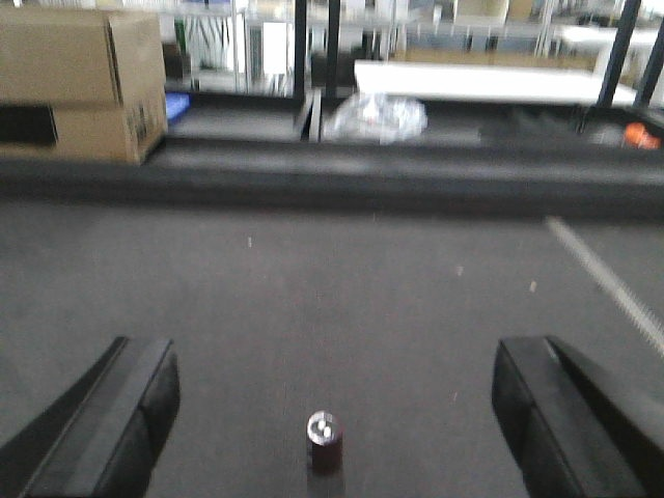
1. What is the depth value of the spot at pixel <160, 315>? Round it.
The depth is 24 inches.
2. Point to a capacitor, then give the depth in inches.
<324, 445>, 16 inches
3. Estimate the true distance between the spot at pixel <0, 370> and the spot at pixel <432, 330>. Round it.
It's about 18 inches.
